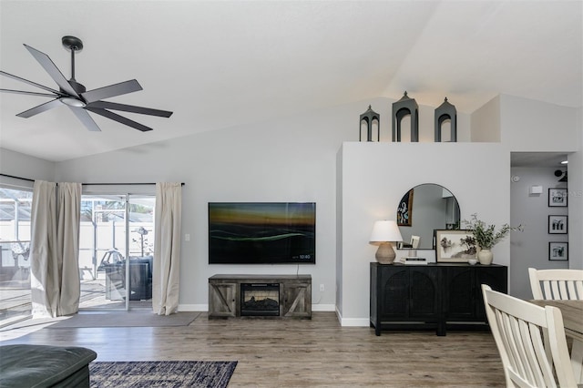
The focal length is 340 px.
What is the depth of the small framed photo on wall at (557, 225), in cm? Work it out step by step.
Endpoints: (548, 224), (567, 224)
Real span: about 30.7 cm
Span in pixels = 567 - 548 = 19 px
Distance = focal length * real span / span in pixels = 340 * 30.7 / 19 = 549.4 cm
